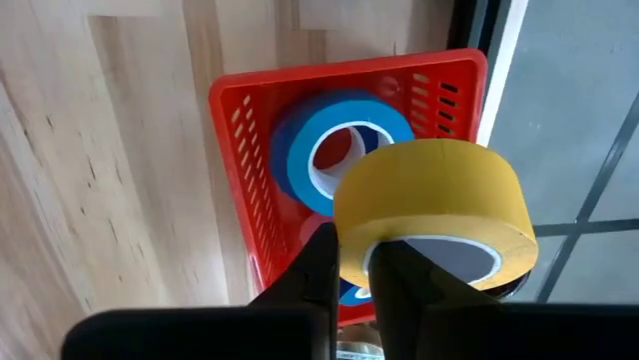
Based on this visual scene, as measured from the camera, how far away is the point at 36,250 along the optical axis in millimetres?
204

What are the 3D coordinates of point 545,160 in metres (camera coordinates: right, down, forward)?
(0.885, -0.082, 1.297)

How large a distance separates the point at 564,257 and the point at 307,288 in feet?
6.807

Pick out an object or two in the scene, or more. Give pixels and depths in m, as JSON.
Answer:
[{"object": "yellow tape roll", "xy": [431, 207], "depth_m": 0.078}]

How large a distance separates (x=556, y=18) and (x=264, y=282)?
126.6cm

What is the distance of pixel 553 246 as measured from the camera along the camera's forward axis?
1.615m

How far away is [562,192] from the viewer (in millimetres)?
1402

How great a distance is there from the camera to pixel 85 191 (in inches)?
7.45

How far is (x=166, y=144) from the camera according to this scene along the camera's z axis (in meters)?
0.183

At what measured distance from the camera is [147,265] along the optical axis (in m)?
0.223

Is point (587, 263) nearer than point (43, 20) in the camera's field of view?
No

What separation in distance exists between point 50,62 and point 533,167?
151.0 centimetres

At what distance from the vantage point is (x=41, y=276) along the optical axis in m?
0.214

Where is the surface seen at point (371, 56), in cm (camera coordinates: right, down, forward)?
(2.5, -6.8, 17.6)

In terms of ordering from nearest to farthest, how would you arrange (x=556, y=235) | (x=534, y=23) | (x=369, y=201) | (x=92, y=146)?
(x=369, y=201)
(x=92, y=146)
(x=534, y=23)
(x=556, y=235)

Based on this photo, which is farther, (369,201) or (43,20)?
(43,20)

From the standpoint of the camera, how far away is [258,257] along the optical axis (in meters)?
0.159

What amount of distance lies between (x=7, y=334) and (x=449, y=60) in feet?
1.112
